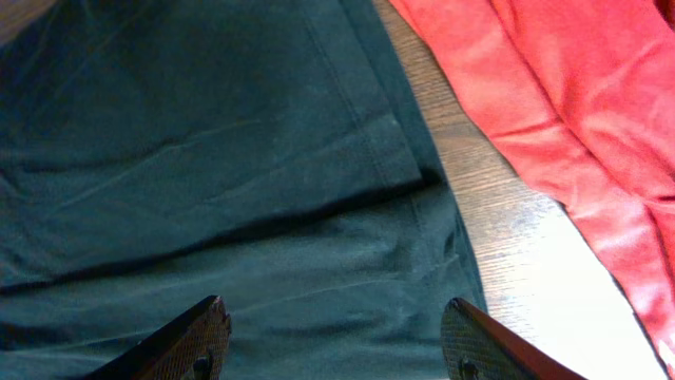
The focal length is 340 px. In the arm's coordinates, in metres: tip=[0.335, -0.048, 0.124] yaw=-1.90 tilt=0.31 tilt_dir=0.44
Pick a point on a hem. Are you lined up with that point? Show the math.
Hem: at (382, 127)
Going straight down, the gripper lands at: (379, 201)
Offset right in the picture ≈ 0.000 m
Offset up in the picture ≈ 0.047 m
Picture right, in the arm's axes = (cos(yaw), sin(yaw)) = (cos(-1.90), sin(-1.90)) = (-0.323, -0.946)
Picture up, in the arm's axes = (-sin(yaw), cos(yaw)) = (0.946, -0.323)
Move = offset right * picture right + offset up * picture up = 0.000 * (-0.323, -0.946) + 0.047 * (0.946, -0.323) = (0.044, -0.015) m
New position = tip + move = (0.335, -0.048) + (0.044, -0.015) = (0.379, -0.063) m
Length of the move = sqrt(0.044^2 + (-0.015)^2) = 0.046 m
Lined up (within 0.02 m)? 0.046 >= 0.02, so no
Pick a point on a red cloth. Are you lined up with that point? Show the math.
Red cloth: at (548, 96)
Going straight down, the gripper lands at: (379, 201)
Offset right in the picture ≈ 0.084 m
Offset up in the picture ≈ 0.065 m
Picture right, in the arm's axes = (cos(yaw), sin(yaw)) = (cos(-1.90), sin(-1.90)) = (-0.323, -0.946)
Picture up, in the arm's axes = (-sin(yaw), cos(yaw)) = (0.946, -0.323)
Move = offset right * picture right + offset up * picture up = 0.084 * (-0.323, -0.946) + 0.065 * (0.946, -0.323) = (0.034, -0.100) m
New position = tip + move = (0.335, -0.048) + (0.034, -0.100) = (0.369, -0.148) m
Length of the move = sqrt(0.034^2 + (-0.100)^2) = 0.106 m
Lined up (within 0.02 m)? 0.106 >= 0.02, so no
